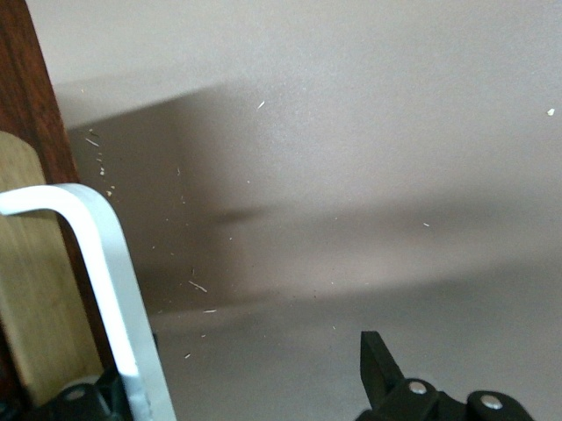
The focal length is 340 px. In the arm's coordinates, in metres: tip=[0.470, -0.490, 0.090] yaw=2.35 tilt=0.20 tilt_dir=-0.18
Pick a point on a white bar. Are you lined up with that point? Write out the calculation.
White bar: pixel (110, 289)
Going straight down, the gripper lands at: (291, 270)
Offset right in the picture ~ -0.037 m
Offset up in the picture ~ 0.048 m (measured in the arm's xy plane; from this camera angle, the point appears below the landing spot)
Picture right, in the arm's axes = (cos(yaw), sin(yaw)) = (cos(2.35), sin(2.35)) = (-0.703, 0.711)
Picture up, in the arm's axes = (-sin(yaw), cos(yaw)) = (-0.711, -0.703)
Move = offset right * picture right + offset up * picture up = -0.037 * (-0.703, 0.711) + 0.048 * (-0.711, -0.703) = (-0.008, -0.060) m
Target = tip + move = (0.470, -0.490) + (-0.008, -0.060) = (0.462, -0.550) m
Length of the move = sqrt((-0.008)**2 + (-0.060)**2) = 0.061 m
Lined up (within 0.02 m)? 0.061 >= 0.02, so no
